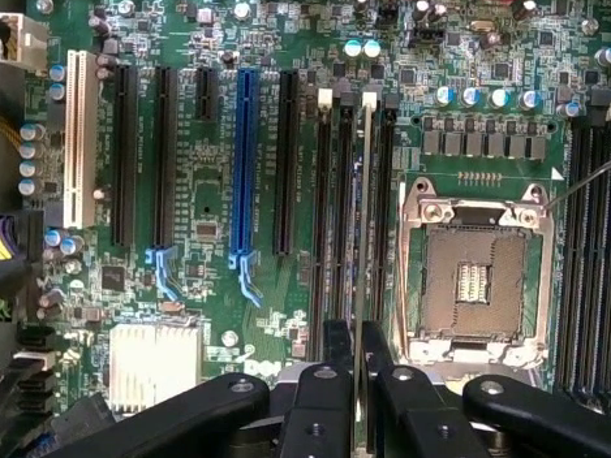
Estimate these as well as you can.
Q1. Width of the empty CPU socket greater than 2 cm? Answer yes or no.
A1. Yes.

